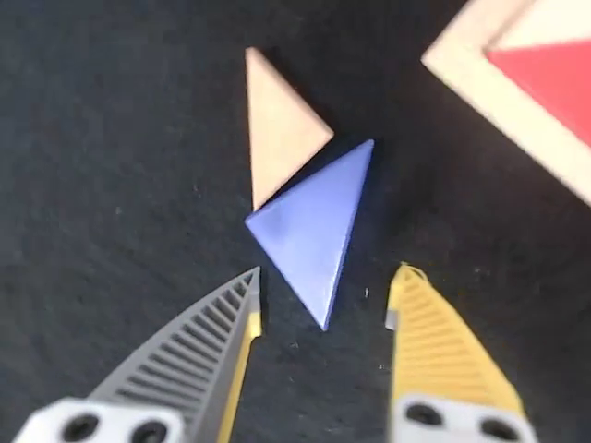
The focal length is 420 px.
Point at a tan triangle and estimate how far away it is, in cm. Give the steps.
Location: (275, 139)
Edges: (248, 128), (326, 124)
Size in the image = √((326 - 248)² + (128 - 124)²) = 78 px
Physical size ≈ 2.4 cm
Distance from the camera = focal length · physical size / size in the image = 420 · 2.4 / 78 = 12.9 cm
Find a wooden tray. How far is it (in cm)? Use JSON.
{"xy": [480, 88], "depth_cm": 11.5}
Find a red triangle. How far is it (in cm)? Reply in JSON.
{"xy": [554, 74], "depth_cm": 10.8}
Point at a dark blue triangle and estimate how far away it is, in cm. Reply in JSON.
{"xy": [314, 225], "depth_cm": 13.9}
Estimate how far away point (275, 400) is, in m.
0.167
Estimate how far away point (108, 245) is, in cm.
15.7
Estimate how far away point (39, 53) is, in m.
0.139
